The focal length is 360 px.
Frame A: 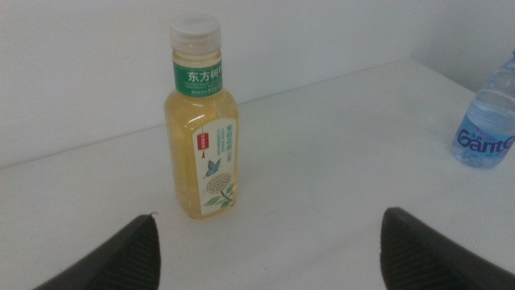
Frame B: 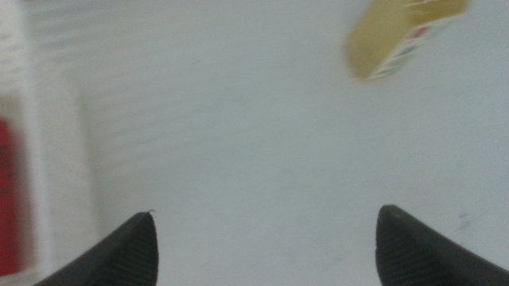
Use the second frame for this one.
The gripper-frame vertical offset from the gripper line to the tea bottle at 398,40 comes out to 4.2 cm up.
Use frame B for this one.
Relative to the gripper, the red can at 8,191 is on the left.
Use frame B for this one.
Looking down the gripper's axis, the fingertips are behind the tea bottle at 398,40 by 24.3 cm.
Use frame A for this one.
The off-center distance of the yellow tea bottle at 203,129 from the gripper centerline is 5.2 cm left.
